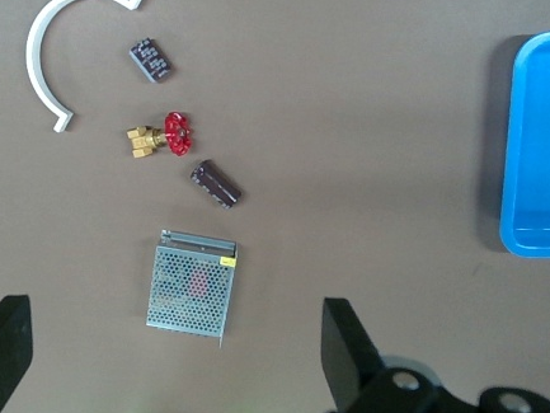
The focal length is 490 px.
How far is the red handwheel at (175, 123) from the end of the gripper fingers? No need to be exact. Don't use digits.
forty-one centimetres
